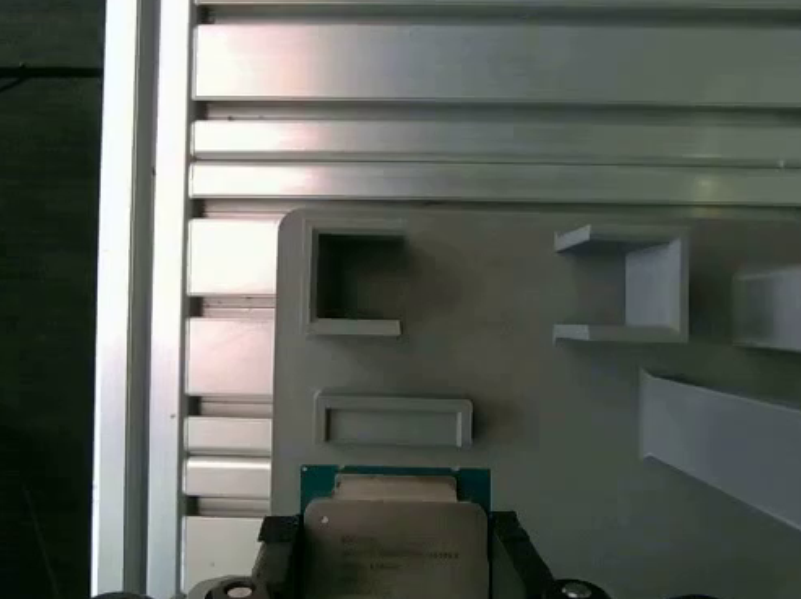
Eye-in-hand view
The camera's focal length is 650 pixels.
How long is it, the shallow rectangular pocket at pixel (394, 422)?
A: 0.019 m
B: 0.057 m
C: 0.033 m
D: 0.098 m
B
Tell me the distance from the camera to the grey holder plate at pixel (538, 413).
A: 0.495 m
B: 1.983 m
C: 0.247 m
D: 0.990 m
C
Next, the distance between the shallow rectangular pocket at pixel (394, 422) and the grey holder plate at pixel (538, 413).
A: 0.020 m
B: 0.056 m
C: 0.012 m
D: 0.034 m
B
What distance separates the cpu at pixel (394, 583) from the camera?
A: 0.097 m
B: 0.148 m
B
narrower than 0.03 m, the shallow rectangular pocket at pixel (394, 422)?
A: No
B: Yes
B
